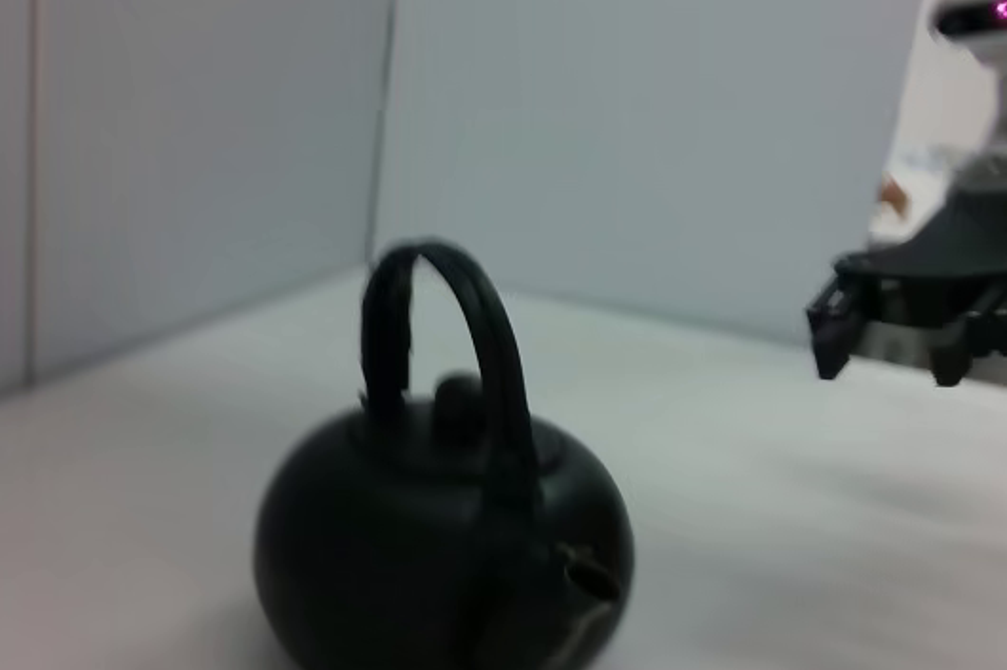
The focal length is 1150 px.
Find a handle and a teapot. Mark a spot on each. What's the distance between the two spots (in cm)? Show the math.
Handle: pixel (513, 407), depth ≈ 35.4 cm
Teapot: pixel (445, 539), depth ≈ 34.9 cm
Difference across the image ≈ 4.5 cm
Depth difference = 35.4 − 34.9 = 0.5 cm
Distance = √(difference across the image² + depth difference²) = √(4.5² + 0.5²) = 4.5 cm
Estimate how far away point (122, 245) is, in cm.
69.2
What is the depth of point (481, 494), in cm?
35.3
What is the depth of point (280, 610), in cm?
37.8
